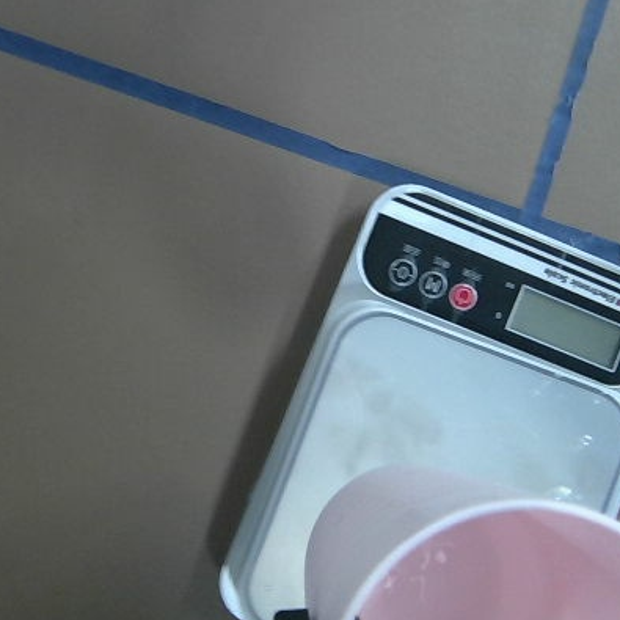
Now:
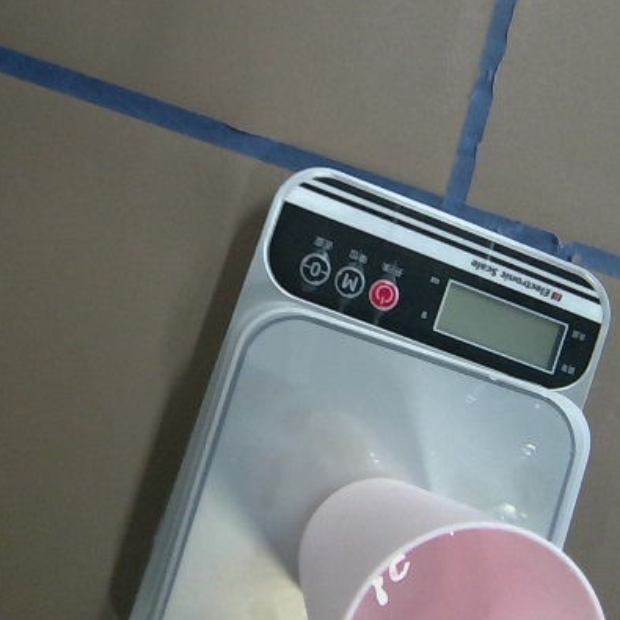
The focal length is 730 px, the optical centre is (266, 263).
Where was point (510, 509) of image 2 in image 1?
[566, 491]
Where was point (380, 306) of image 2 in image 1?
[459, 306]
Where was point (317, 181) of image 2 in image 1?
[409, 196]
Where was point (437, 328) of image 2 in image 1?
[509, 328]
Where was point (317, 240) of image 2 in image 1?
[406, 247]
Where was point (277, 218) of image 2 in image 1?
[371, 228]
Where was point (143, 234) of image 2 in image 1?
[253, 236]
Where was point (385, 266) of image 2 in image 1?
[465, 271]
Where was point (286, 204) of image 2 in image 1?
[380, 216]
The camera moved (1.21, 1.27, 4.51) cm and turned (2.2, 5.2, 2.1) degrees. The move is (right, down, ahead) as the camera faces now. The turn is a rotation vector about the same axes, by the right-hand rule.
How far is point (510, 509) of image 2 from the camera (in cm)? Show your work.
Match in image 1: (566, 491)
Lens distortion: small
Without the rotation = (566, 491) rotated by (-2.2, -5.2, -2.1) degrees = (503, 504)
Parallax in x = 503 − 510 = -7 px, too small to triangulate
Estimated depth ≈ 28.0 cm
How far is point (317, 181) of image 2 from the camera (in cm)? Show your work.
Match in image 1: (409, 196)
Lens distortion: small
Without the rotation = (409, 196) rotated by (-2.2, -5.2, -2.1) degrees = (339, 221)
Parallax in y = 221 − 181 = 40 px
Pixels from centre = 221 − 263 = -42 px
Depth = (focal length × move down − pixels from centre × move ahead) / parallax = (730 × 1.27 − (-42) × 4.51) / 40 = (927.1 − (-189.42)) / 40 = 1116.52 / 40 = 27.9 cm
